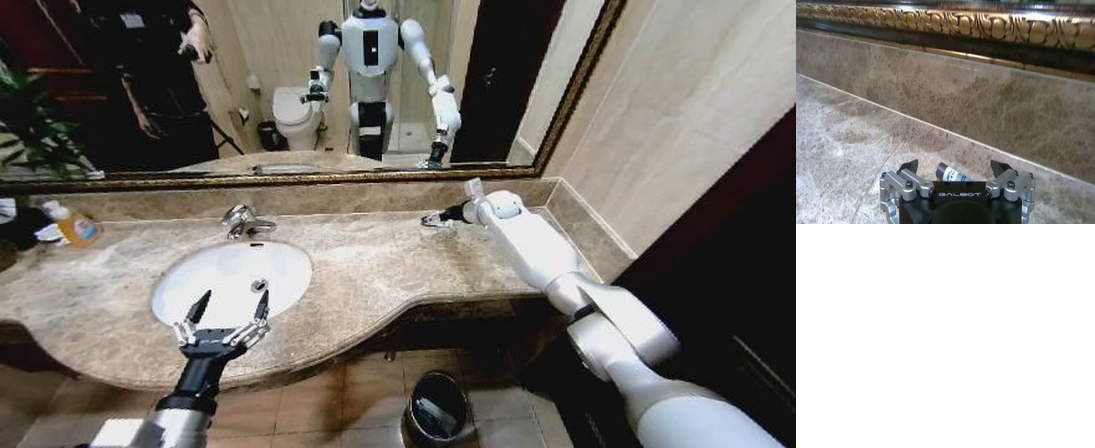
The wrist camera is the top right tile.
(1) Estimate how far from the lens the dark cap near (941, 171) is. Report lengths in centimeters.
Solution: 24.3 cm
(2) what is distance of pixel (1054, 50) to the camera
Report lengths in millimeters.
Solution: 159 mm
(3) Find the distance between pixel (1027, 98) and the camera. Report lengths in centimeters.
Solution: 20.4 cm
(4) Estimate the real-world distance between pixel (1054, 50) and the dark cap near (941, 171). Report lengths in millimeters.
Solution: 189 mm
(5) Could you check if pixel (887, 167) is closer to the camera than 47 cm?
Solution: yes
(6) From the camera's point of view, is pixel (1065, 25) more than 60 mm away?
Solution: yes
